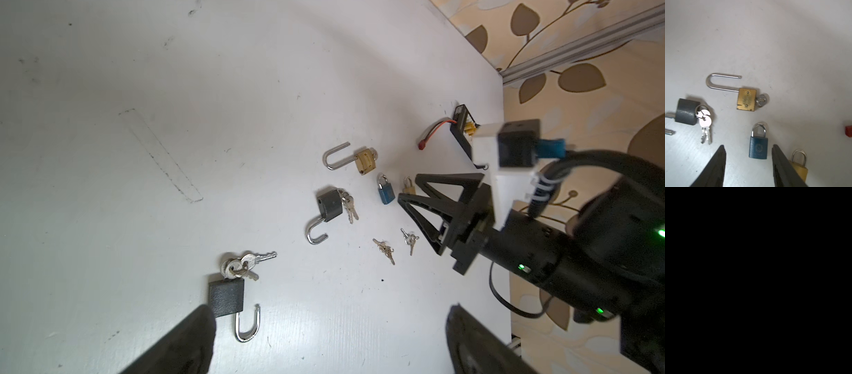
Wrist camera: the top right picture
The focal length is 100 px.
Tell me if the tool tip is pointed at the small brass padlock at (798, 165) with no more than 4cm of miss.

No.

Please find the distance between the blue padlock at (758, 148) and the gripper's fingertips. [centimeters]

5.2

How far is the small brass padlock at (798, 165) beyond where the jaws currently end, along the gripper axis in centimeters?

2.0

